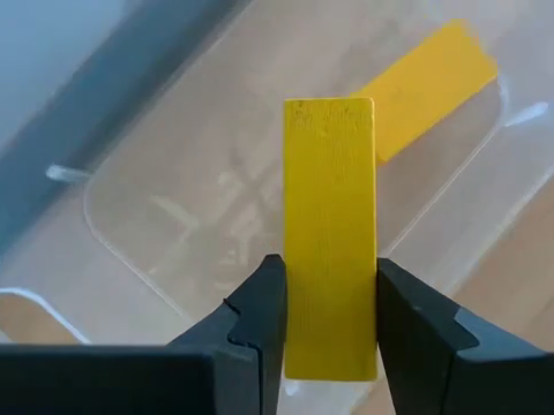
(1) Of the two, the point at (481, 40) and the yellow block located at (329, 173), which one is farther back?
Solution: The point at (481, 40).
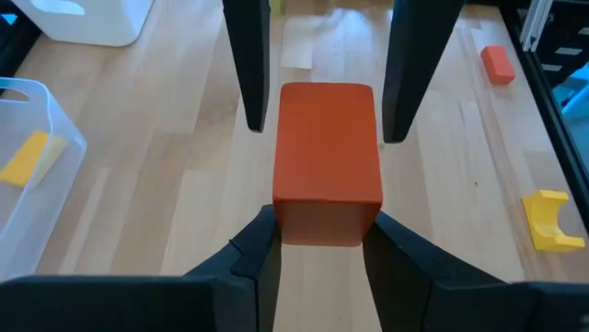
(2) Of the two, the block located at (327, 138) and the point at (285, 248), which one is farther back?
Solution: The point at (285, 248).
